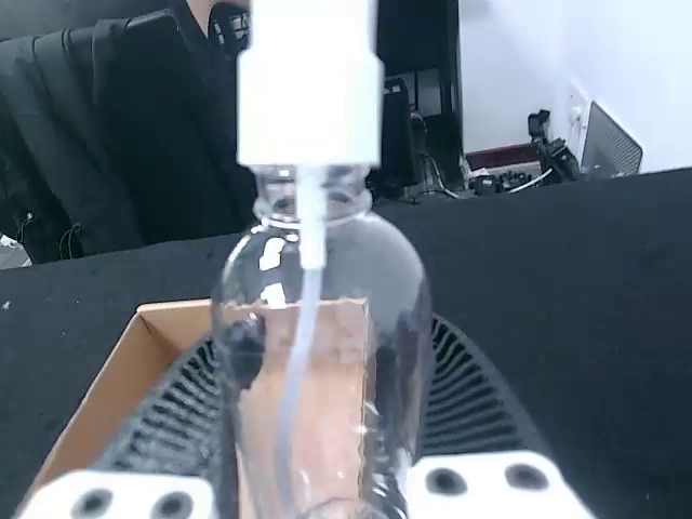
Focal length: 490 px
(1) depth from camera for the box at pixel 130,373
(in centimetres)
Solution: 30.3
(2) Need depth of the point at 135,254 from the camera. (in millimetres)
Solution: 457
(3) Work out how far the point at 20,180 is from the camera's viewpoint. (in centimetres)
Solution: 71.9
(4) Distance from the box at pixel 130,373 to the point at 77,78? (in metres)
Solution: 0.479
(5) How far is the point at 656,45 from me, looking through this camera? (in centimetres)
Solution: 88.9
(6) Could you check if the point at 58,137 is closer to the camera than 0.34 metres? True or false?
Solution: False
